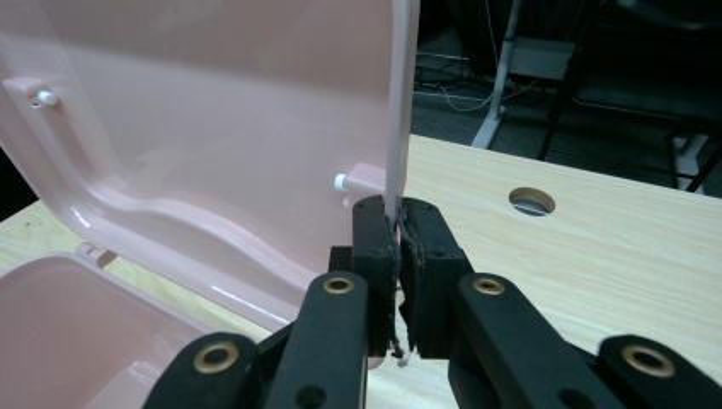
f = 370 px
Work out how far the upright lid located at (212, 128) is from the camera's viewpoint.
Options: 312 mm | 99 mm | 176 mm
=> 176 mm
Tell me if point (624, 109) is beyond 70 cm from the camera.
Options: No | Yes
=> Yes
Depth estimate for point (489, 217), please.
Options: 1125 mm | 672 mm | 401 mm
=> 401 mm
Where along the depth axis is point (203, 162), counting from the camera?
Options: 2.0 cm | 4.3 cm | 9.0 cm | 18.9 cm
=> 18.9 cm
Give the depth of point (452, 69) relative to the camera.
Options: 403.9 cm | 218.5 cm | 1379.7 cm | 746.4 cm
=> 218.5 cm
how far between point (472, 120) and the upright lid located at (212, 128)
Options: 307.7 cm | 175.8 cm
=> 175.8 cm
